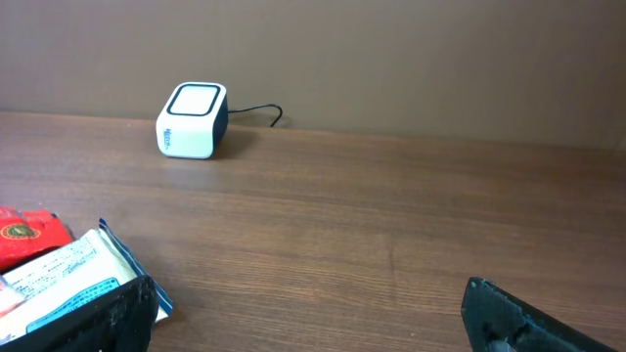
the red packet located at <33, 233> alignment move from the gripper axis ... left by 0.269 m / down by 0.107 m
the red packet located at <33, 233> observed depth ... 0.305 m
